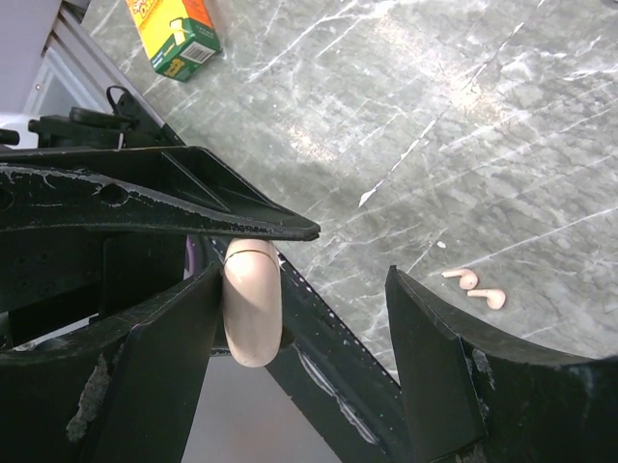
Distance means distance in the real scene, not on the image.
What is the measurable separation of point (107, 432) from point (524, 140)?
351mm

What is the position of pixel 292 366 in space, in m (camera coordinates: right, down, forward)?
(-0.028, 0.158, 0.439)

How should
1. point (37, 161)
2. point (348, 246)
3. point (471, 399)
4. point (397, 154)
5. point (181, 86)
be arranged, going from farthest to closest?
1. point (181, 86)
2. point (348, 246)
3. point (397, 154)
4. point (37, 161)
5. point (471, 399)

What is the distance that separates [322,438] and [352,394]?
72 millimetres

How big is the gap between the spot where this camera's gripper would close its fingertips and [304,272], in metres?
0.279

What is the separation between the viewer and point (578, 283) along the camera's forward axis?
0.312 meters

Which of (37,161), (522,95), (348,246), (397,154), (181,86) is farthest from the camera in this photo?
(181,86)

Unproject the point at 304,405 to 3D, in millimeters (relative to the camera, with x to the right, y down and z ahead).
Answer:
(-13, 203, 436)

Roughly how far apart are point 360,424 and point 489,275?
0.693ft

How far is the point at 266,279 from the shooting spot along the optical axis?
0.499ft

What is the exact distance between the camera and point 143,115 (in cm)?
50.7

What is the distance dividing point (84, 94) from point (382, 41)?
1.509 ft

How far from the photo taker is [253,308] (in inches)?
6.07

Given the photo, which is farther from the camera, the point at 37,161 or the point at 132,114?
the point at 132,114

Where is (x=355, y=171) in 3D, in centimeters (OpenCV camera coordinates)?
(4.1, -6.0, 39.0)

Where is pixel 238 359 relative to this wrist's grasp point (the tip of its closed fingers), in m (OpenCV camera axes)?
(-0.028, 0.037, 0.013)

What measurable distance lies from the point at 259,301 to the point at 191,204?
0.153 ft

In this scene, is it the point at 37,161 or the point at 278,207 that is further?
the point at 278,207

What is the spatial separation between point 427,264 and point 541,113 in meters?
0.163

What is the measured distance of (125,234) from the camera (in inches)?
6.93

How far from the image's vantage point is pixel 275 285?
0.157 m

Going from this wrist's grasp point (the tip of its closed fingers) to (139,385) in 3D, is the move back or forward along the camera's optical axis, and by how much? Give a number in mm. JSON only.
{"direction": "back", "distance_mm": 68}

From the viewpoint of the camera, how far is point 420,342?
97mm

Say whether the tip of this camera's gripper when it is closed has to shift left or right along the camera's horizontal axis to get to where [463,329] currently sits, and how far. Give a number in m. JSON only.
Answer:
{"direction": "right", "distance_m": 0.039}

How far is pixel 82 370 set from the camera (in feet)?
0.203

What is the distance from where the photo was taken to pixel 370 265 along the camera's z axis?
0.392 m

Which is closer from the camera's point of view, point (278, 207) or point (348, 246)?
point (278, 207)
